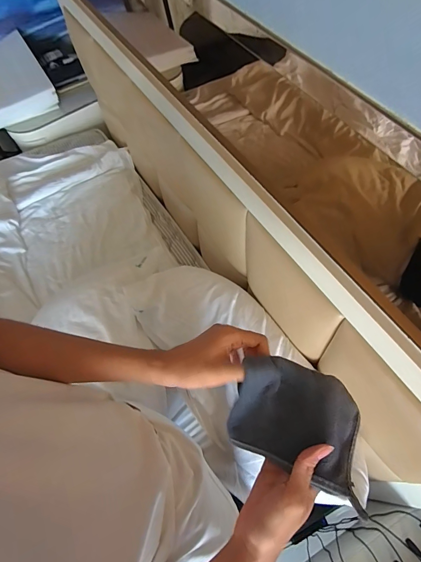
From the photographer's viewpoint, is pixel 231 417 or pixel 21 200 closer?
pixel 231 417

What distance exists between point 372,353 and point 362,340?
2.9 cm

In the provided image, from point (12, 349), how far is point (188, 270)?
57.8 cm

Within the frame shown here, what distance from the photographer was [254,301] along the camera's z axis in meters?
0.842

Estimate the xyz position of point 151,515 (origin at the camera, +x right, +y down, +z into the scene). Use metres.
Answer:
(-0.056, 0.235, 0.310)

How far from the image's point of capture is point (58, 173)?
1.377 m

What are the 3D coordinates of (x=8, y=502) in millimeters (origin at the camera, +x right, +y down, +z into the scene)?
(-132, 149, 221)

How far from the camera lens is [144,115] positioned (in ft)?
4.210

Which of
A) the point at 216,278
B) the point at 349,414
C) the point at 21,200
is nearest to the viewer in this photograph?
the point at 349,414

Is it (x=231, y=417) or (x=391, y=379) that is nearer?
(x=231, y=417)

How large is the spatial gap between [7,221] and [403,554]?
1.491 meters

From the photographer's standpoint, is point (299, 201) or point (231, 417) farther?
point (299, 201)

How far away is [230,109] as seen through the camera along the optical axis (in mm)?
1648

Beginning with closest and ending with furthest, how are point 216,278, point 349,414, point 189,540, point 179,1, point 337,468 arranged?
1. point 337,468
2. point 349,414
3. point 189,540
4. point 216,278
5. point 179,1

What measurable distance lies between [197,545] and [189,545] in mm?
15

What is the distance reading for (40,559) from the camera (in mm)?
210

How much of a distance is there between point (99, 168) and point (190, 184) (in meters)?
0.539

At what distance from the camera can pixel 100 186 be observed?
4.422 ft

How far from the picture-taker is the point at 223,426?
2.704ft

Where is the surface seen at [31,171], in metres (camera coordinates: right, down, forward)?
(-0.677, -0.413, 1.387)

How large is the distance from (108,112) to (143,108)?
1.070ft

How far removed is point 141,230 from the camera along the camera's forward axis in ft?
4.121

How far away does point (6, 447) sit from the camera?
0.806ft
